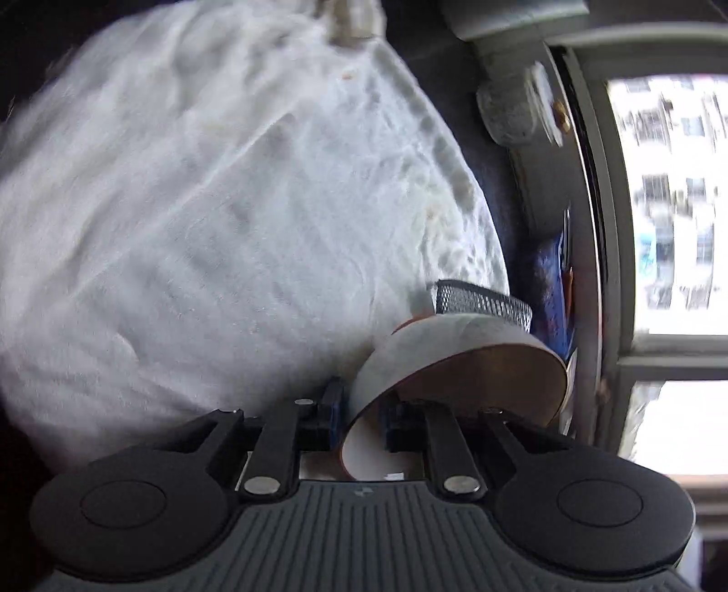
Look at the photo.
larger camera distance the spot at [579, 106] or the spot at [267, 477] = spot at [579, 106]
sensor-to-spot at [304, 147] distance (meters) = 0.149
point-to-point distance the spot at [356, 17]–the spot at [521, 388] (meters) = 0.234
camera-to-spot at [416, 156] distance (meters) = 0.224
